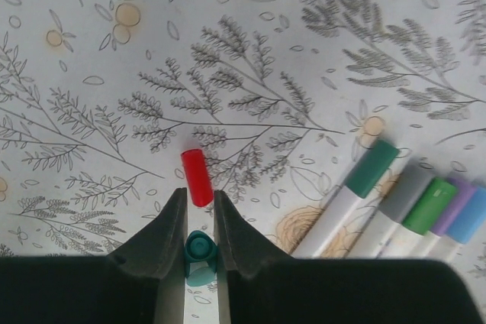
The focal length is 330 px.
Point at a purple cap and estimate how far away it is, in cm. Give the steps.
Location: (466, 187)
Endpoints: (432, 232), (464, 180)
Apparent span = √((464 − 432)² + (232 − 180)²) = 61 px
Real span ≈ 3.1 cm
Depth = focal length × real span / apparent span = 330 × 3.1 / 61 = 16.8 cm
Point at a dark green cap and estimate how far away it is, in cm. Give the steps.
Location: (371, 167)
Endpoints: (353, 191), (389, 143)
Apparent span = √((389 − 353)² + (191 − 143)²) = 60 px
Real span ≈ 3.0 cm
Depth = focal length × real span / apparent span = 330 × 3.0 / 60 = 16.5 cm
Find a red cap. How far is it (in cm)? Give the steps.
Location: (198, 181)
Endpoints: (190, 150), (204, 206)
Apparent span = √((204 − 190)² + (206 − 150)²) = 58 px
Real span ≈ 3.1 cm
Depth = focal length × real span / apparent span = 330 × 3.1 / 58 = 17.6 cm
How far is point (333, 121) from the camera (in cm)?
17.1
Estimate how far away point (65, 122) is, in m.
0.186
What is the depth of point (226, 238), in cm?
9.2
